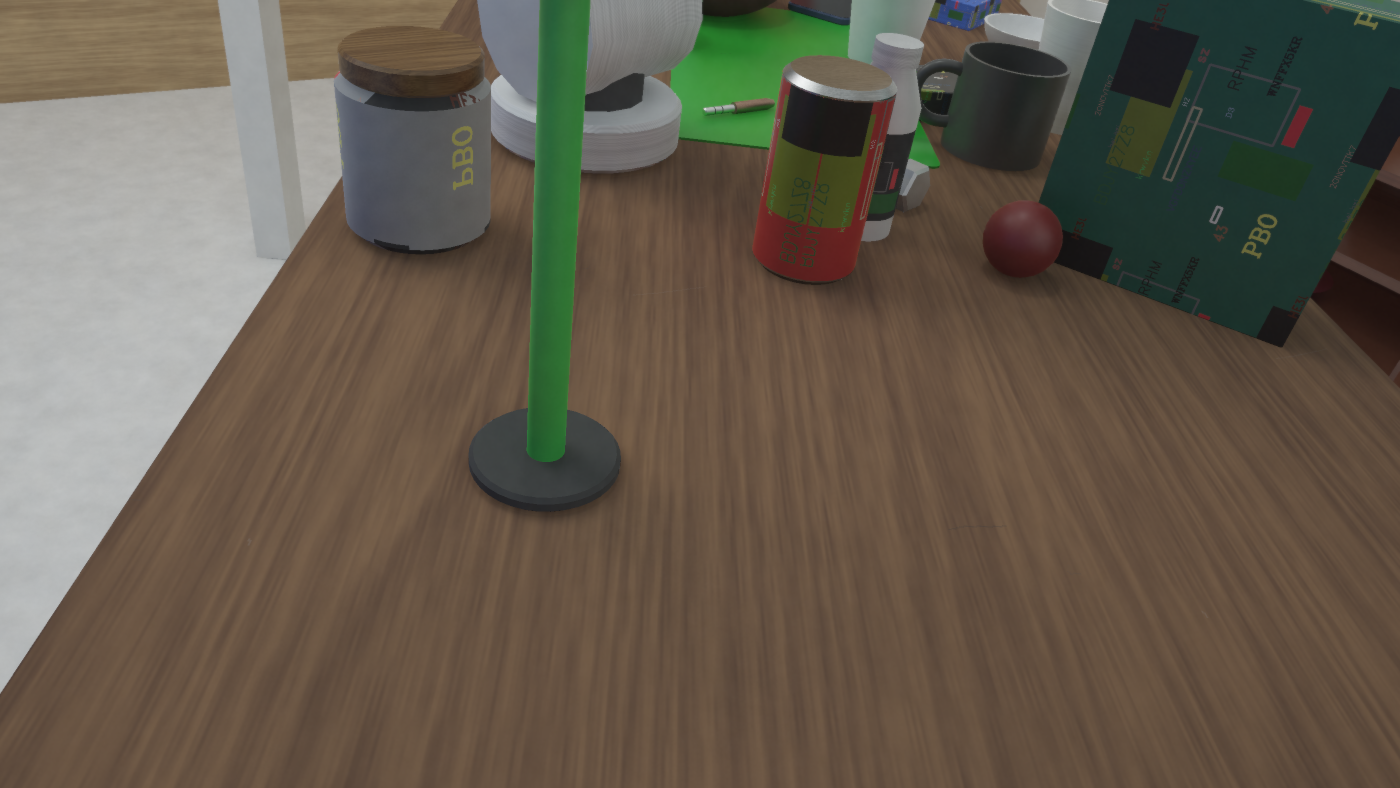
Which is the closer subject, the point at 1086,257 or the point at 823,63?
the point at 823,63

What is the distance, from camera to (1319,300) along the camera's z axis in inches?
65.96

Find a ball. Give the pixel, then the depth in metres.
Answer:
[1022,239], 0.628 metres

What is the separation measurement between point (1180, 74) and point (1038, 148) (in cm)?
21.4

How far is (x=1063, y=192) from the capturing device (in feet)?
2.17

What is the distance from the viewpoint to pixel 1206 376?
0.59m

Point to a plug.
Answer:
(741, 107)

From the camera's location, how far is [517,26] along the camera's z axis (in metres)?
0.67

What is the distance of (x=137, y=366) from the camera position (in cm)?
180.8

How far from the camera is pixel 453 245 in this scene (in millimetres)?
590

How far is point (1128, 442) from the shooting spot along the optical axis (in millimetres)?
524

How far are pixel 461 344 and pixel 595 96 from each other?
26.0 centimetres

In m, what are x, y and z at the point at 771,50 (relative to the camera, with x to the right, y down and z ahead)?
(0.070, -0.337, 0.988)

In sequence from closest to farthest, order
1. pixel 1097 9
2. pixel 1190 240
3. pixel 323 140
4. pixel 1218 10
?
1. pixel 1218 10
2. pixel 1190 240
3. pixel 1097 9
4. pixel 323 140

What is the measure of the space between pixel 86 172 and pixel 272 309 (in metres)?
2.26

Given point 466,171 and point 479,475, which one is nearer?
point 479,475

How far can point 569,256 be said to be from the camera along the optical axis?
0.39 meters

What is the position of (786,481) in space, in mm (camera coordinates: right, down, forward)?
(40, 40, 464)

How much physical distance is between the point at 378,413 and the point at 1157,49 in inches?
19.16
